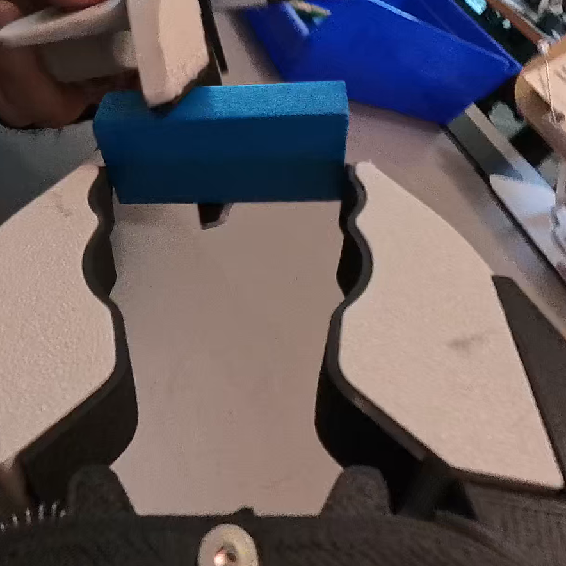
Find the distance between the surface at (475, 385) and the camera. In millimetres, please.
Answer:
78 millimetres
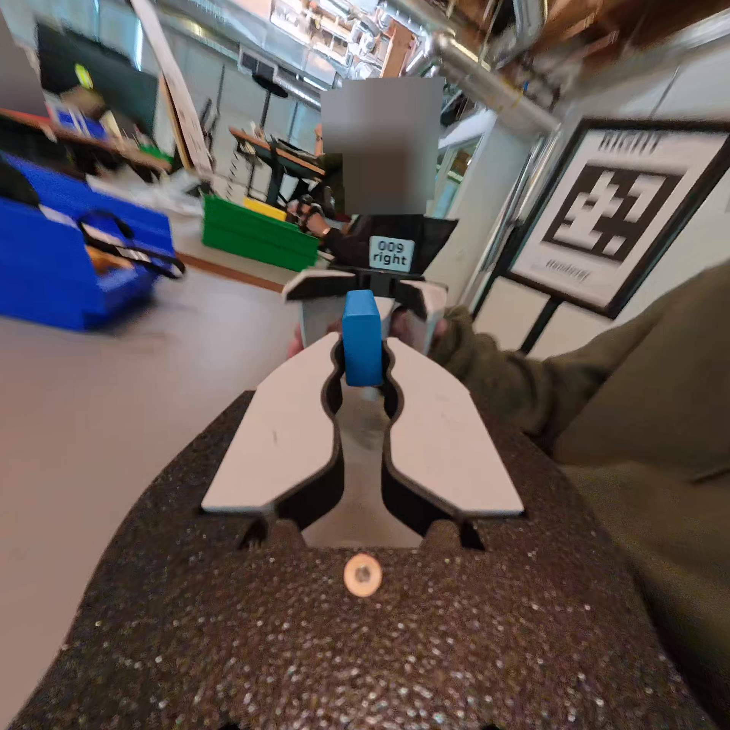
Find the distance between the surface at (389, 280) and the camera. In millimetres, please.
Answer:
252 millimetres
